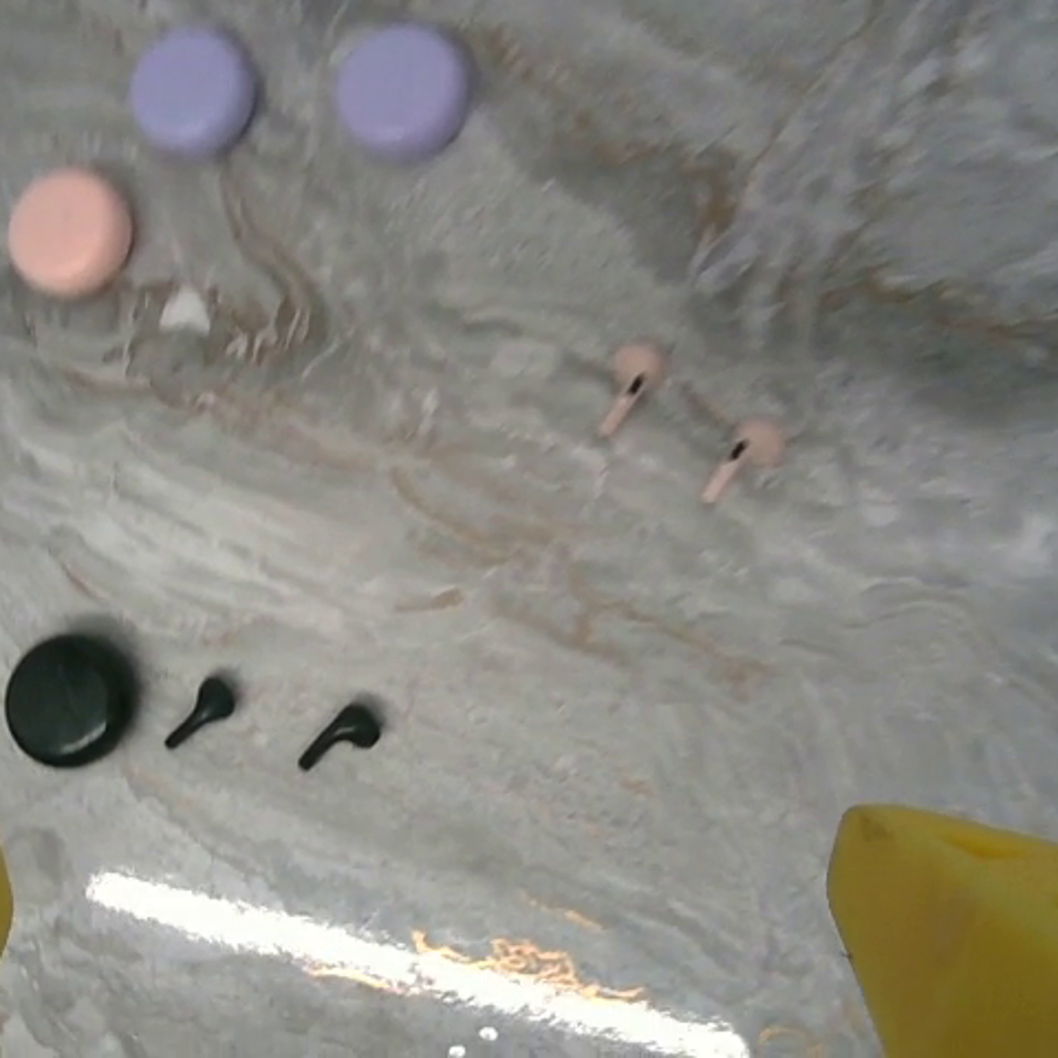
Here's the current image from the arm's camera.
What's the spatial distance between the round black case at pixel x=69, y=697 and the small white fleck at pixel x=184, y=311?
A. 15.2 cm
B. 9.5 cm
=> A
Looking at the picture, what's the actual width of the round black case?
A. 4.6 cm
B. 2.8 cm
=> A
Depth reading at the small white fleck?
A. 68.3 cm
B. 33.5 cm
C. 16.4 cm
D. 8.1 cm
=> B
